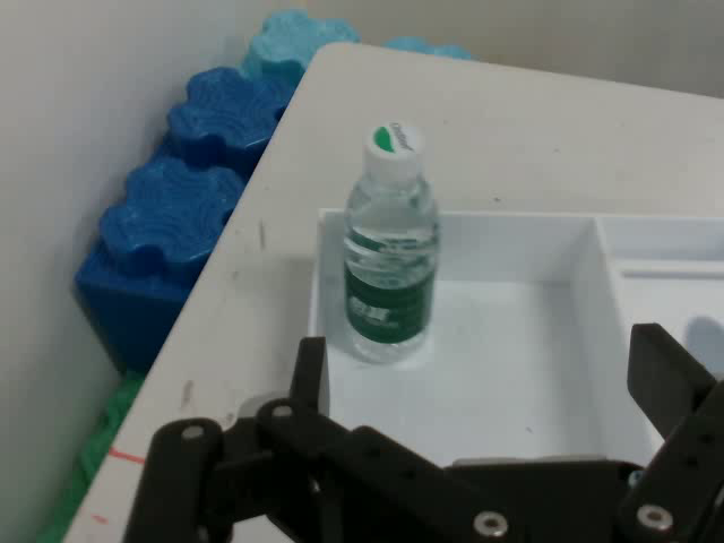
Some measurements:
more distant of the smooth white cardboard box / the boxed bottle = smooth white cardboard box
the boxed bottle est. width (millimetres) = 58
